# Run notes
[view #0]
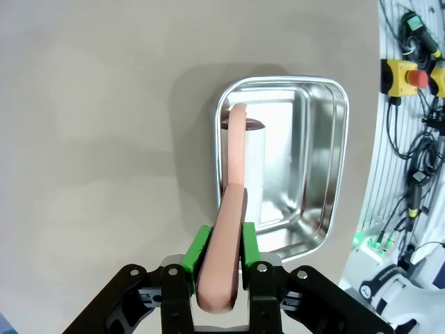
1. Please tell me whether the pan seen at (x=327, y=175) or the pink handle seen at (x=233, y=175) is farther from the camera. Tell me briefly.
Probably the pan.
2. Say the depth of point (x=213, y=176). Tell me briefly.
Depth: 10.0 inches.
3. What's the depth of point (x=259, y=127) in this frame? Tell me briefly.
8.0 inches.
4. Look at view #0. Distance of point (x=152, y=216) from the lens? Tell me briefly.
About 9.9 inches from the camera.
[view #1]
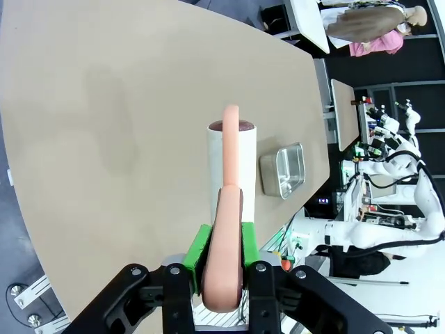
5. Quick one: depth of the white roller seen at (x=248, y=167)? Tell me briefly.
It's 8.3 inches away.
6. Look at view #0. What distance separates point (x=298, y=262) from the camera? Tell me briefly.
13.6 inches from the camera.
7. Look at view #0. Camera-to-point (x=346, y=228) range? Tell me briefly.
Somewhere near 13.9 inches.
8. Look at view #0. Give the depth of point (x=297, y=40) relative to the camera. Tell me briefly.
Roughly 9.0 inches from the viewpoint.
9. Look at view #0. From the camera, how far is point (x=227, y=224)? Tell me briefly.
It's about 5.6 inches away.
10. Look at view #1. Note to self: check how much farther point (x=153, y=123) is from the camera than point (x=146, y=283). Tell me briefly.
Point (x=153, y=123) is 11.5 inches farther back.
